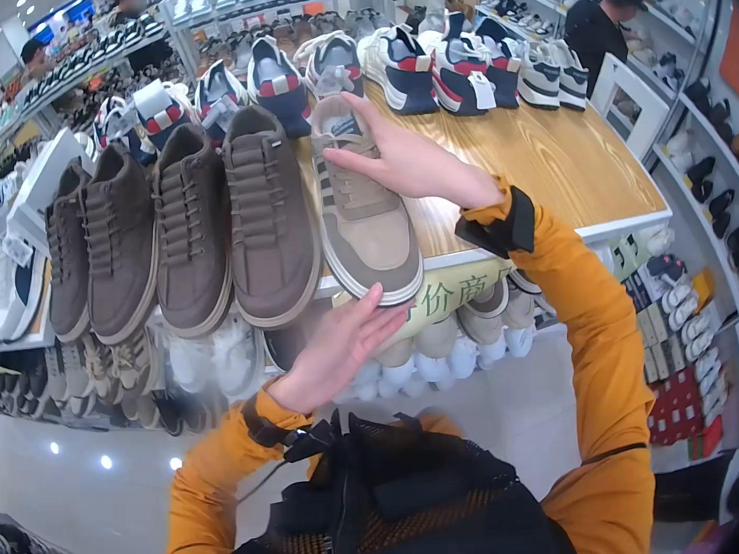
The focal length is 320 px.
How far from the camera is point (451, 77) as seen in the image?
1.545ft

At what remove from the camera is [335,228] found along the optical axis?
13.30 inches

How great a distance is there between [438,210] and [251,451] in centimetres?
37.3

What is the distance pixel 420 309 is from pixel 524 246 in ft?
0.545

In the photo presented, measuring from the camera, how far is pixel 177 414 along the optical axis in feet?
2.981

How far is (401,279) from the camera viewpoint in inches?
12.48

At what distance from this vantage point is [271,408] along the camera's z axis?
0.300m

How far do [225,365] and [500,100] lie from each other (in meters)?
0.766

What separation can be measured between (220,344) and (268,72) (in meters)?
0.547

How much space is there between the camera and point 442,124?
49.8 centimetres

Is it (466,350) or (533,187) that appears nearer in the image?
(533,187)

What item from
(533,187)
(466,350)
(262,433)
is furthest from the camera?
(466,350)

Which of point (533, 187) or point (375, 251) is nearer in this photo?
point (375, 251)

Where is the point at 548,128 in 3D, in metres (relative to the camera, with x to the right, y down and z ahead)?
(0.361, -0.277, 0.510)

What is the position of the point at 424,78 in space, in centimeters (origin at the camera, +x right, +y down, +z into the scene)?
(10.1, -32.2, 45.4)

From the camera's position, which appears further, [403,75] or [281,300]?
[403,75]

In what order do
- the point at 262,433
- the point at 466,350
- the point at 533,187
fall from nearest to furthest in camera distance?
the point at 262,433 → the point at 533,187 → the point at 466,350

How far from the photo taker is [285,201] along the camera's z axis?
13.25 inches

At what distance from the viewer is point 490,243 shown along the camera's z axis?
311mm

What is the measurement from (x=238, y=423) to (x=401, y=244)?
250 mm

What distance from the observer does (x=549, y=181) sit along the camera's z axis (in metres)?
0.444

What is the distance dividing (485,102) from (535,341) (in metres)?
0.948

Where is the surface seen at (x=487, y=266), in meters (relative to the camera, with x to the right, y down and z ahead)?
(0.149, -0.011, 0.387)
